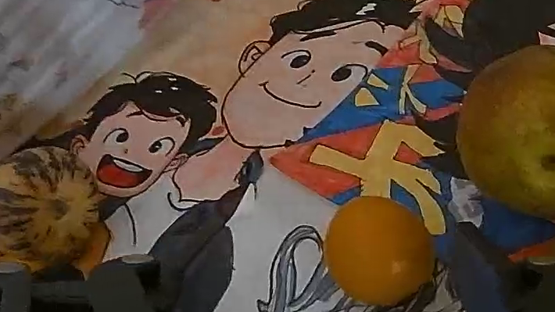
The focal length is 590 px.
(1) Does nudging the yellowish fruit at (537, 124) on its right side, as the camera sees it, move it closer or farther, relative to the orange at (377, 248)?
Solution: closer
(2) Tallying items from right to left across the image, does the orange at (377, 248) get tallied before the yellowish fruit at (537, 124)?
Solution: no
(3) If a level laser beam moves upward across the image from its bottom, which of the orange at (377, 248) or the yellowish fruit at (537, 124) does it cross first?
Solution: the orange
